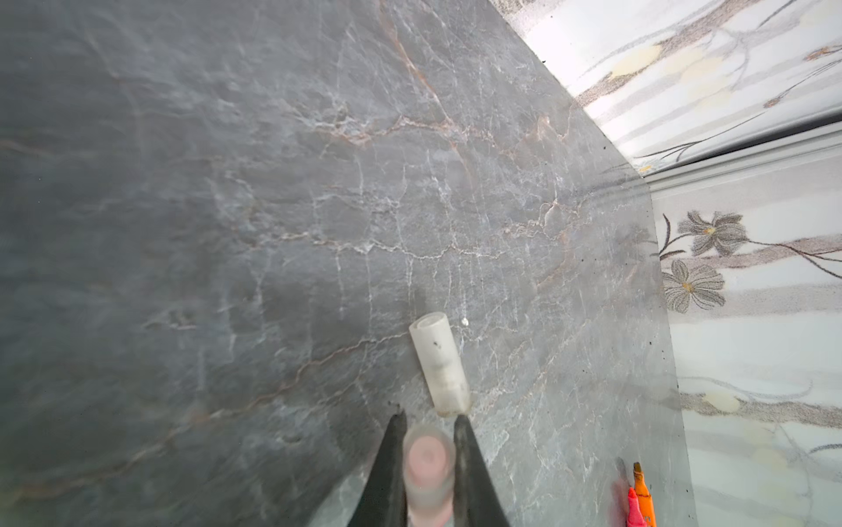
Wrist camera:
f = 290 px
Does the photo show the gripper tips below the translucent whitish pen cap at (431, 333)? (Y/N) Y.
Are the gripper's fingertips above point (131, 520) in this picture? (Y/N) Y.
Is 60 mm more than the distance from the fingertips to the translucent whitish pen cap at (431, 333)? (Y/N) Y.
